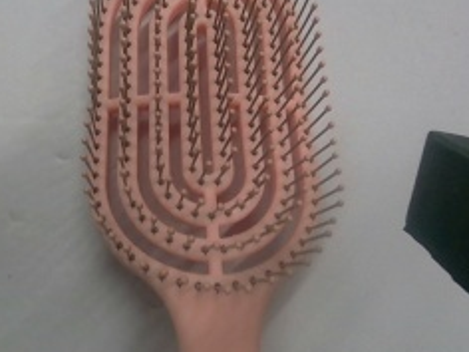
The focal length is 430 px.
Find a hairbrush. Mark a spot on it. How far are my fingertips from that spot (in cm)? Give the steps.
Where the fingertips would meet: at (194, 153), depth ≈ 10.8 cm
Hairbrush: at (211, 132), depth ≈ 13.3 cm
Ahead = object depth − fingertip depth = 13.3 − 10.8 = 2.5 cm
Right of the fingertips ≈ 0.6 cm
Down from the fingertips ≈ -0.8 cm
Distance = √(ahead² + right² + down²) = √(2.5² + 0.6² + (-0.8)²) = 2.7 cm
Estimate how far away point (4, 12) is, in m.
0.156
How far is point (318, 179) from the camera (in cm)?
13.4
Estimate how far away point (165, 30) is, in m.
0.144
